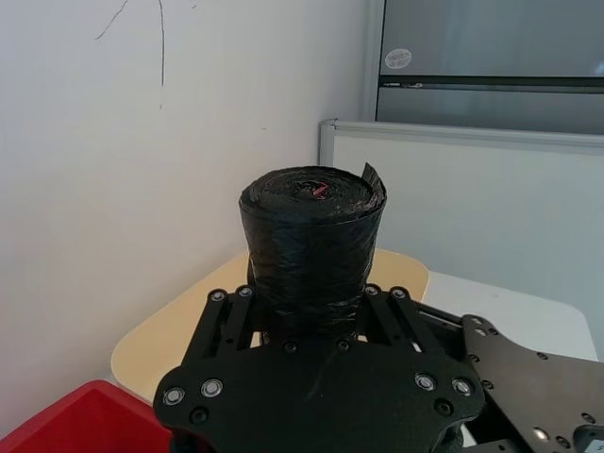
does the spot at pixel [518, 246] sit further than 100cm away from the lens no
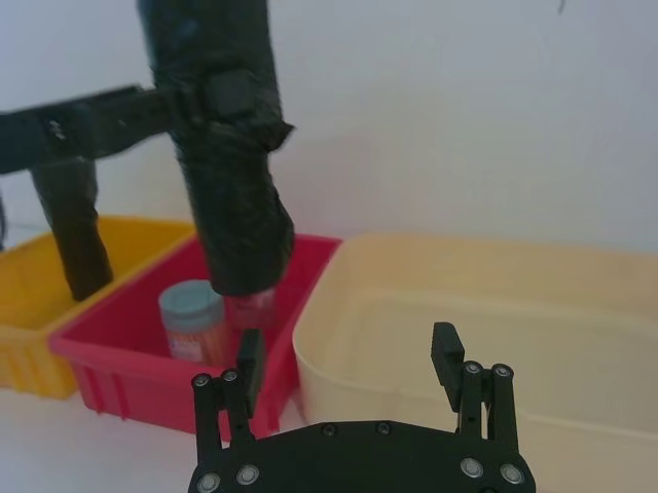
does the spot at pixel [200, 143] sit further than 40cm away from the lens no
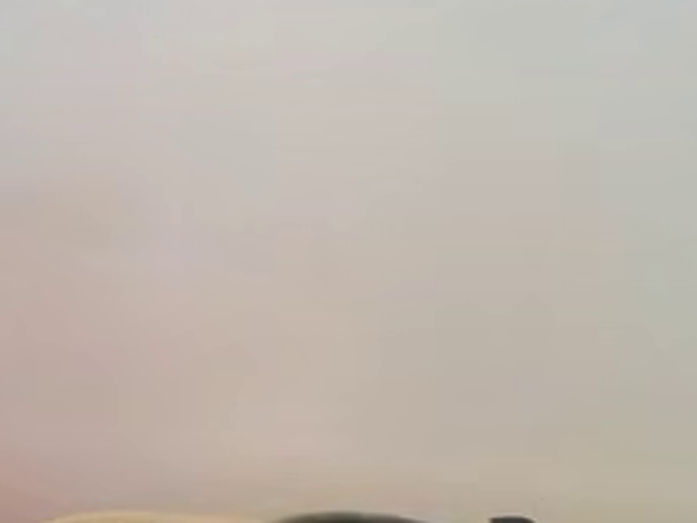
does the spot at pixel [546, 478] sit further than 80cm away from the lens no
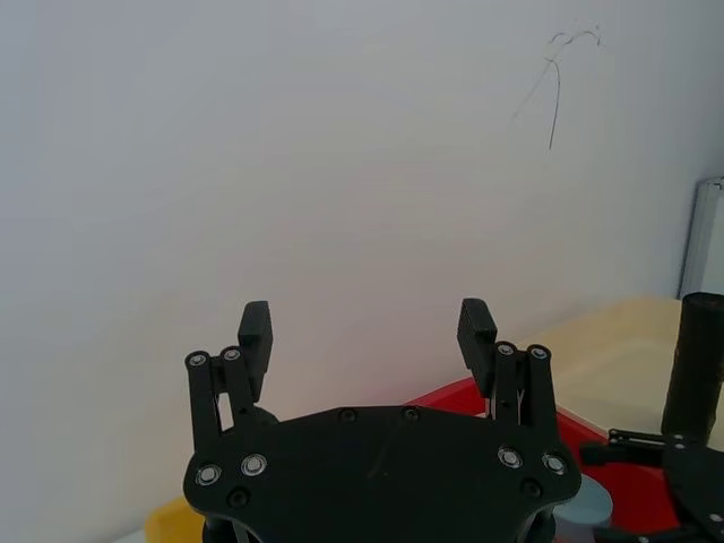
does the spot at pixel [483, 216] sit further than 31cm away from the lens yes
